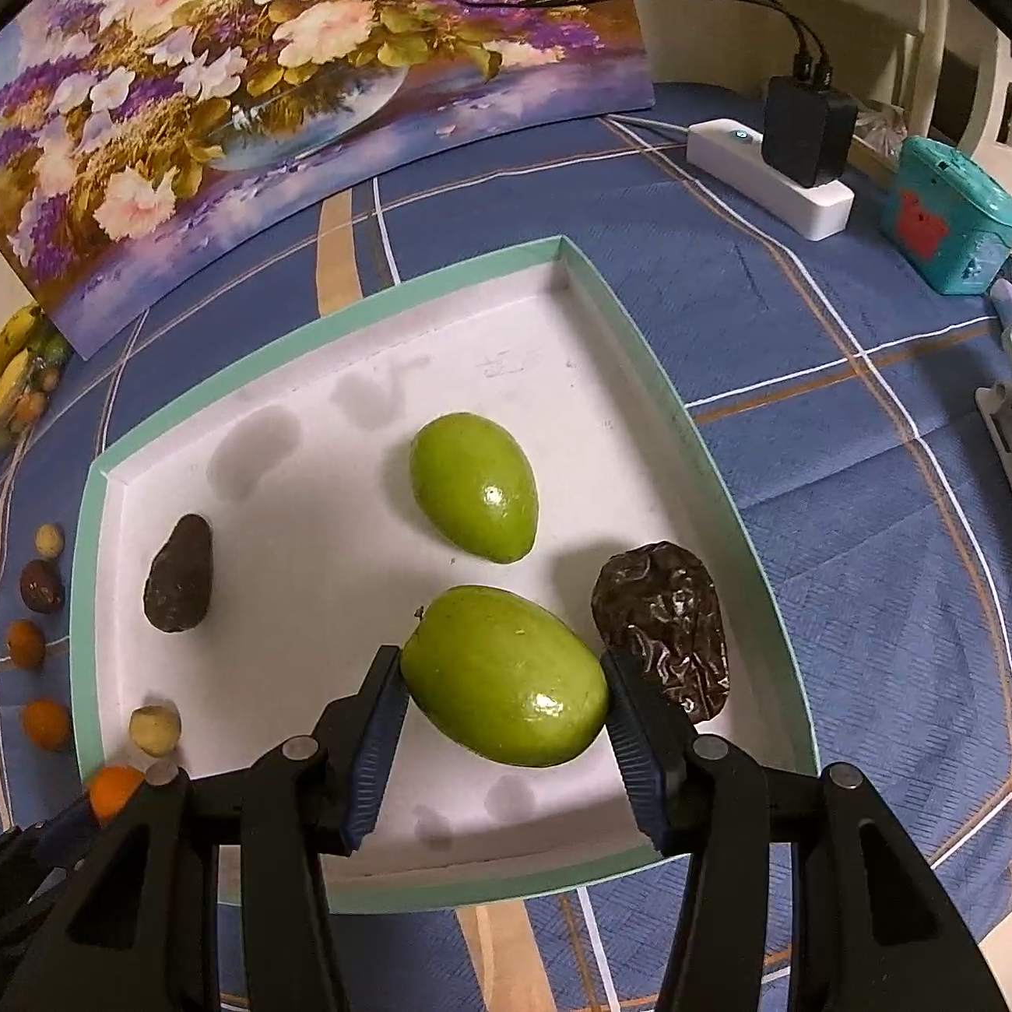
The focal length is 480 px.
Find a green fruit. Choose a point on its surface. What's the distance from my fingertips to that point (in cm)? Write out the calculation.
Where the fingertips would meet: pixel (502, 666), depth ≈ 12.9 cm
Green fruit: pixel (494, 669), depth ≈ 9.5 cm
Ahead = object depth − fingertip depth = 9.5 − 12.9 = -3.4 cm
Right of the fingertips ≈ -0.2 cm
Down from the fingertips ≈ -0.9 cm
Straight-line distance = √(ahead² + right² + down²) = √((-3.4)² + (-0.2)² + (-0.9)²) = 3.5 cm
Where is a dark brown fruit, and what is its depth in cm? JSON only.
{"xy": [179, 585], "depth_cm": 16.0}
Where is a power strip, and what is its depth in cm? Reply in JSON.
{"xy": [810, 216], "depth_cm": 18.4}
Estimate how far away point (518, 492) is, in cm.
14.3
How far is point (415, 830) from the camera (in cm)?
14.0
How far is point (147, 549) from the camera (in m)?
0.206
